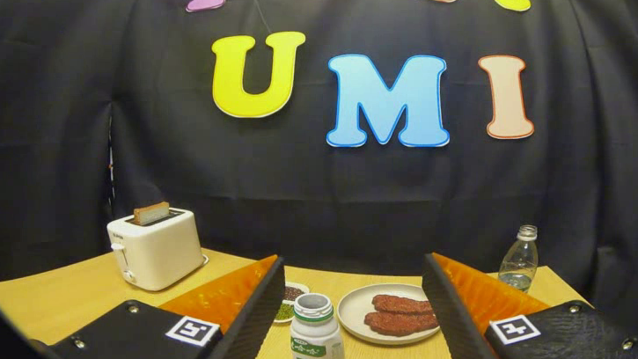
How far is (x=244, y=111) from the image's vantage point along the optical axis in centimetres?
81.5

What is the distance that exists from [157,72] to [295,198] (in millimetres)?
726

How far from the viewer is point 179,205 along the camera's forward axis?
0.90 meters

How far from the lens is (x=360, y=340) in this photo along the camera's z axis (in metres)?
0.40

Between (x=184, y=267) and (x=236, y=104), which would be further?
(x=236, y=104)

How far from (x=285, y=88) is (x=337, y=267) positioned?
61.2 cm

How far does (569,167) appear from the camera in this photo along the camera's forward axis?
61.7 centimetres

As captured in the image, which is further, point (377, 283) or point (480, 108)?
point (480, 108)

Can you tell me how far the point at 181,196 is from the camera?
89.5cm

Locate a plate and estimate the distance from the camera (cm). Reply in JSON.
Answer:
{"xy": [355, 314], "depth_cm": 48.2}

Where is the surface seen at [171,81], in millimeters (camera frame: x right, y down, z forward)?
(-531, -370, 862)

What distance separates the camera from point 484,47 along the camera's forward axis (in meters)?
0.65

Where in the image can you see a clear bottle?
(518, 257)

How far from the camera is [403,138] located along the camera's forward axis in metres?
0.73

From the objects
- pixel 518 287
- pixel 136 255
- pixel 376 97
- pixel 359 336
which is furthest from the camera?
pixel 376 97

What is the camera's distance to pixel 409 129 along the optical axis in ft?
2.38

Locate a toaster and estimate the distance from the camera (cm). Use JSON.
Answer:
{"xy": [154, 247], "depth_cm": 52.7}

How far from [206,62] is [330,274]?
81.9cm

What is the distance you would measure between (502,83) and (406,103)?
0.30 meters

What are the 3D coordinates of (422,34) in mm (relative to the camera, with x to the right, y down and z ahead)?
(288, -471, 685)
